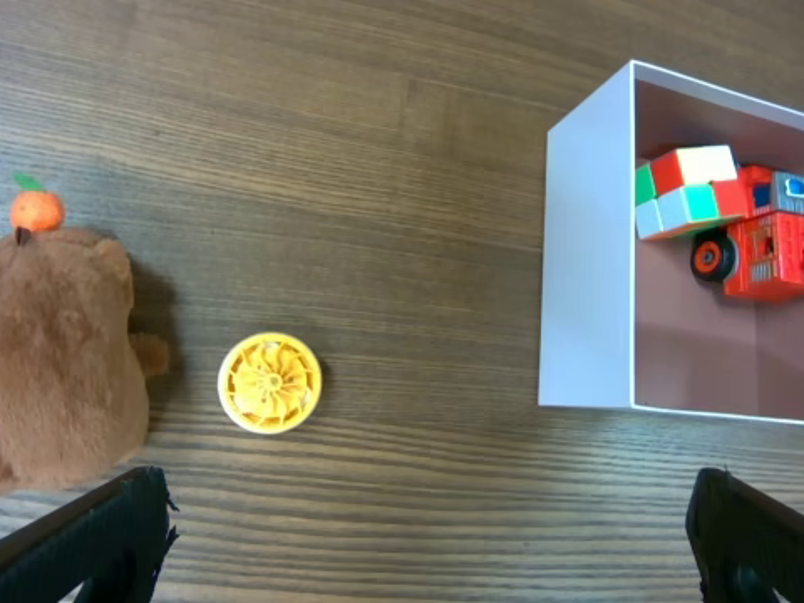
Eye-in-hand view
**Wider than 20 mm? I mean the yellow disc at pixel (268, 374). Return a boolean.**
True

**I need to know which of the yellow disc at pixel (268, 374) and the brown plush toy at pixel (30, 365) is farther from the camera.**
The yellow disc

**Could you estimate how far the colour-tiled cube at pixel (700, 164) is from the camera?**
~13.6 in

